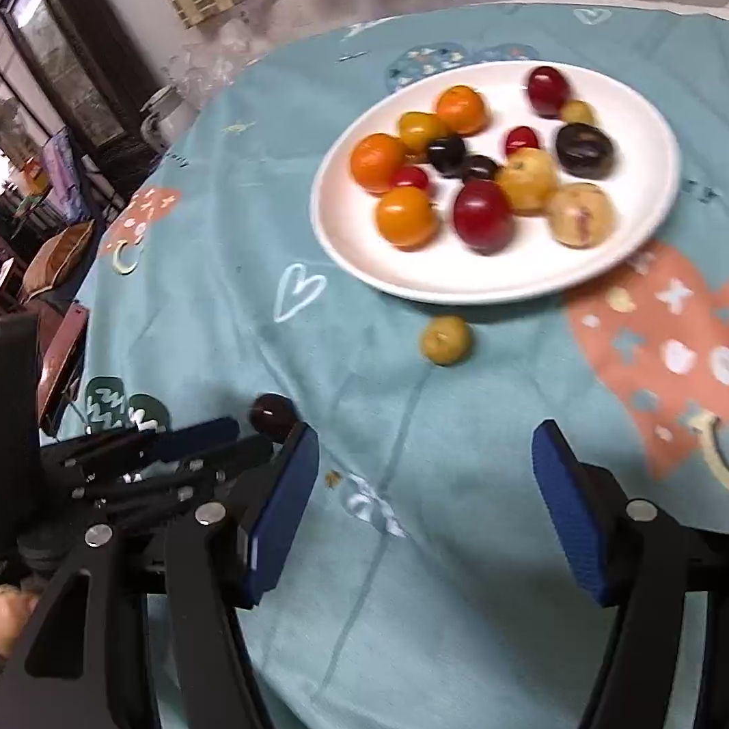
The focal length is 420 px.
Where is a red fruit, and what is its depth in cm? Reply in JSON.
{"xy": [481, 208], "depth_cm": 22.9}
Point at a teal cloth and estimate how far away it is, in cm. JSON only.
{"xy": [454, 639], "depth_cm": 15.5}
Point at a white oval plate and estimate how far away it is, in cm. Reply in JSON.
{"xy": [443, 272], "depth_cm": 25.6}
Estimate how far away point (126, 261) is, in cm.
39.7
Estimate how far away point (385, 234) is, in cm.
25.9
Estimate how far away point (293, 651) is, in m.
0.165
